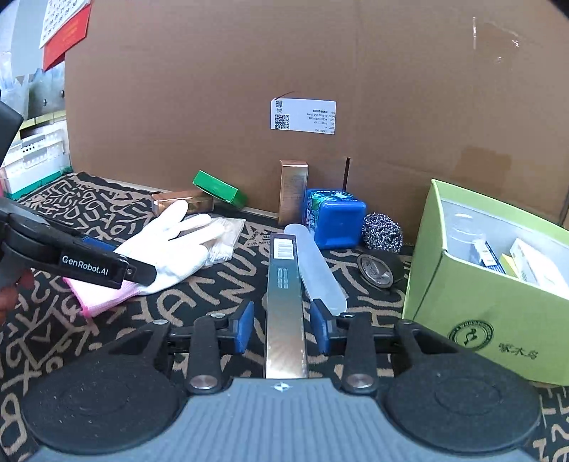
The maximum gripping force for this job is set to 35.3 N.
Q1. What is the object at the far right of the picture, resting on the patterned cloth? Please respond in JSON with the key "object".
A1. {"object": "light green open box"}

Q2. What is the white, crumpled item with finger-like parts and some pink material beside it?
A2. It appears to be a white glove.

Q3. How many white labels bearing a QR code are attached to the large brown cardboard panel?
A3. There is one such label on the cardboard panel.

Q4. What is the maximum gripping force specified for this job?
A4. The maximum gripping force specified for this job is 35.3 N.

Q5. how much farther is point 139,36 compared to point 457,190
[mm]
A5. 48

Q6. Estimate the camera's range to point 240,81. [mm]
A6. 289

